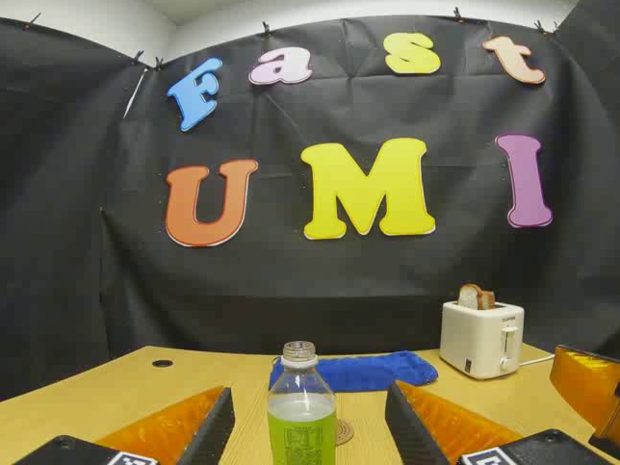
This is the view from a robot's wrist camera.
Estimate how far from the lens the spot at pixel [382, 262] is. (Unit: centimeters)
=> roughly 73.5 cm
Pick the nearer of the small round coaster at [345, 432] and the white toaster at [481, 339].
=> the small round coaster
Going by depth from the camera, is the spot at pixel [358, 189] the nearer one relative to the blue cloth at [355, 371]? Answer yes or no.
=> no
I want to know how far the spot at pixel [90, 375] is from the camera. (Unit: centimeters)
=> roughly 46.2 cm
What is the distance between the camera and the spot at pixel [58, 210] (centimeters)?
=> roughly 71.0 cm
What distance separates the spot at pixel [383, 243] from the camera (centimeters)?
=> roughly 74.5 cm
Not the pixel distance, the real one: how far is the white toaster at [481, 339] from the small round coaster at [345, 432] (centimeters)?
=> roughly 31.7 cm
